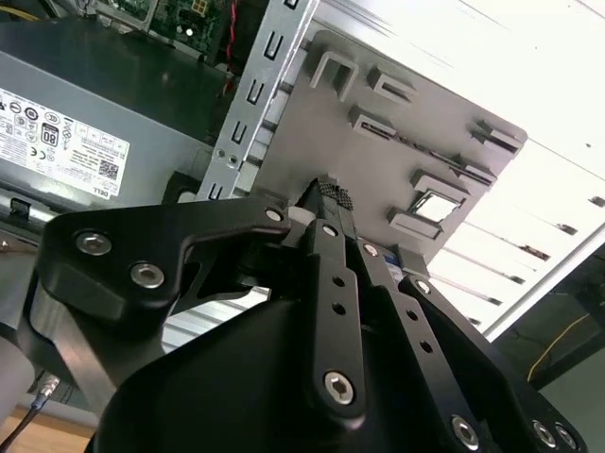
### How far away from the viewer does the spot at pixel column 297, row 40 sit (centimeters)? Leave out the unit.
17.0

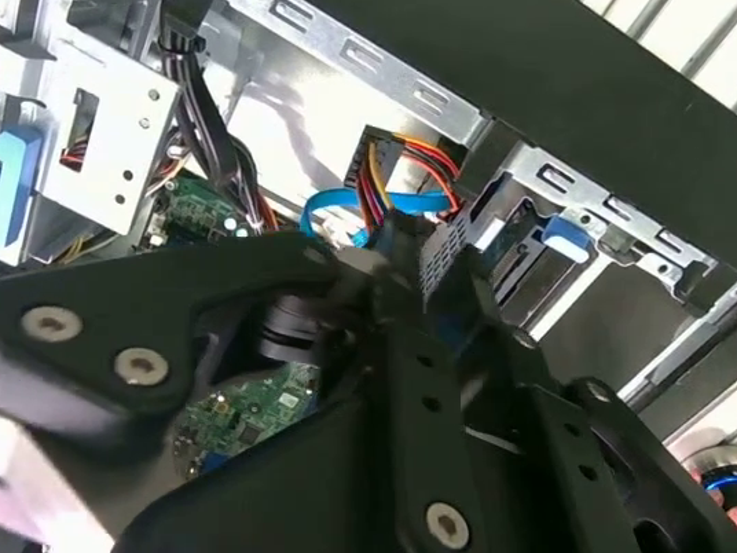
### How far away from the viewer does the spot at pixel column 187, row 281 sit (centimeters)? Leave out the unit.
9.0

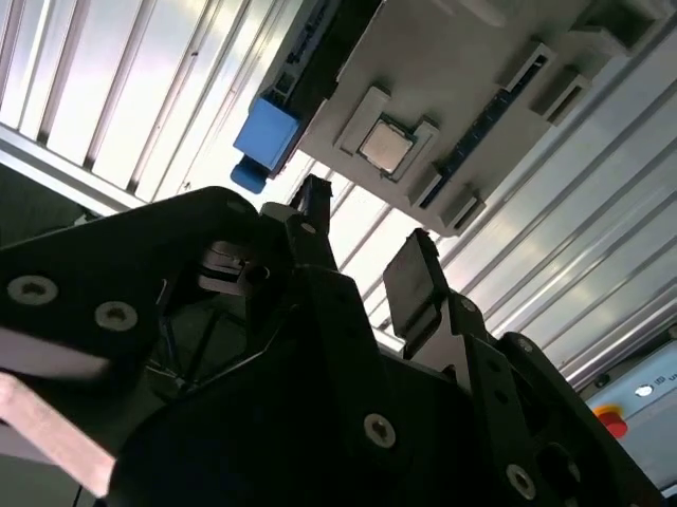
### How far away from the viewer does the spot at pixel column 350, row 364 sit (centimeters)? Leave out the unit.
7.6

